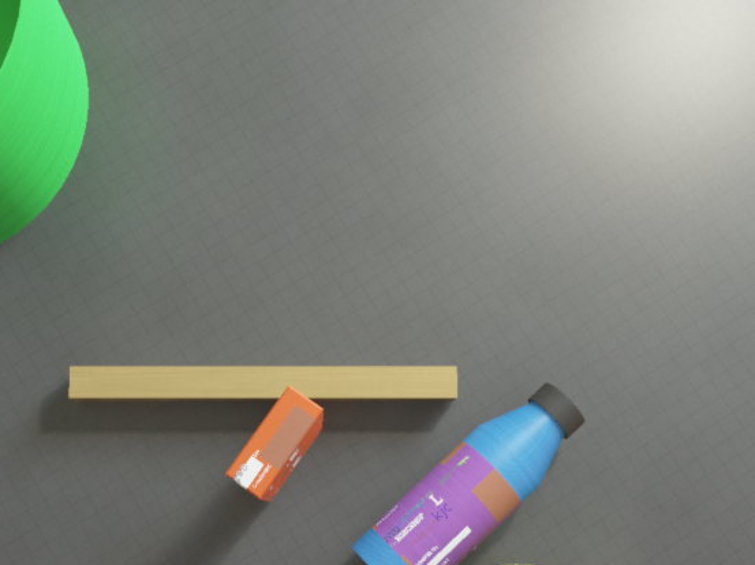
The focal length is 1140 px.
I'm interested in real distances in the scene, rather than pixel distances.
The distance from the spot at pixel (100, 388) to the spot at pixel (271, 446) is 5.8 inches.
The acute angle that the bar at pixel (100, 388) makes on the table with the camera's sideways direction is 1 deg.
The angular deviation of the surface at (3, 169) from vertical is 0 deg.
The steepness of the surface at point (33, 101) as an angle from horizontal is 90 deg.
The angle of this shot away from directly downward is 12 deg.
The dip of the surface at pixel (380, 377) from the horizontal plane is 0 deg.
